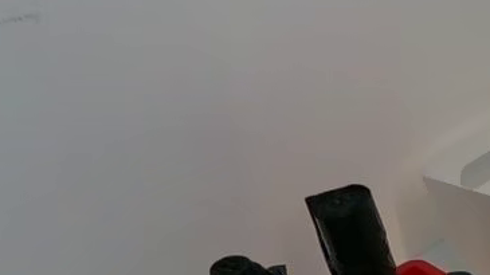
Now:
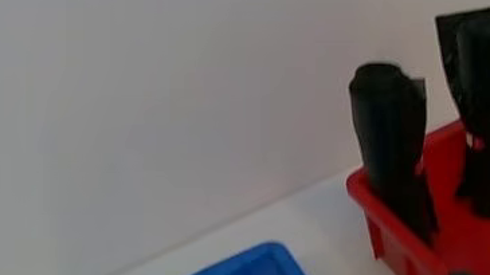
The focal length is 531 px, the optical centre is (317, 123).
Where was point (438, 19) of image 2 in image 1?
[307, 200]
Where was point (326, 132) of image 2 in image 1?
out of view
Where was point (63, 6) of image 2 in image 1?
out of view
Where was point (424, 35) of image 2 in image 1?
hidden
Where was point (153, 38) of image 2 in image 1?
[41, 249]
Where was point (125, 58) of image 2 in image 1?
[14, 272]
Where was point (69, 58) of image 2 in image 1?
out of view
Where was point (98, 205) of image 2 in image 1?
out of view
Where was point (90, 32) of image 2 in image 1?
out of view
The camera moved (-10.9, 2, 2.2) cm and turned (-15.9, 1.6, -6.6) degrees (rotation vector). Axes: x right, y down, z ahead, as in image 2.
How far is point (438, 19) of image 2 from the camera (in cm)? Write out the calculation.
In image 1: (307, 200)
Lens distortion: small
With the camera's turn undone = (307, 200) rotated by (15.9, -1.6, 6.6) degrees = (292, 49)
Parallax in x = 292 - 438 = -146 px
Pixels from centre = 292 - 317 = -25 px
Depth = (focal length * move right - pixels from centre * move ahead) / parallax = (531 * (-10.9) - (-25) * 2.2) / (-146) = (-5787.9 - (-55)) / (-146) = -5732.9 / (-146) = 39.3 cm
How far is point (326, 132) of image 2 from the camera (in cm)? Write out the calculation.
In image 1: out of view, so can't triangulate
Depth ≈ 49.3 cm
